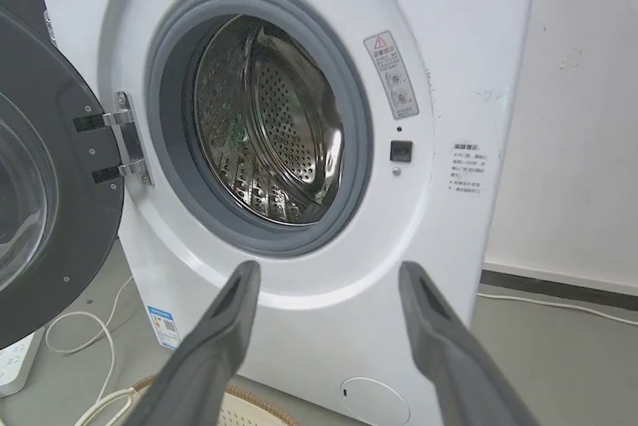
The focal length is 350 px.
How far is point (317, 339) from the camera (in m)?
0.532
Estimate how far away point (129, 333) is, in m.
0.859
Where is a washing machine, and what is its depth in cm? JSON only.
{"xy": [308, 313], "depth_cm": 51.4}
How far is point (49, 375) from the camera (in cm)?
75.2
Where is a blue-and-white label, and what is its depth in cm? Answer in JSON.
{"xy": [165, 327], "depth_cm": 72.2}
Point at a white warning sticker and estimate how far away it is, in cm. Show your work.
Location: (392, 74)
Endpoints: (376, 35), (409, 116)
Span in pixels = sqrt((409 - 376)^2 + (116 - 35)^2) = 87 px
Actual span ≈ 8.1 cm
Depth = focal length * actual span / span in pixels = 350 * 8.1 / 87 = 32.6 cm
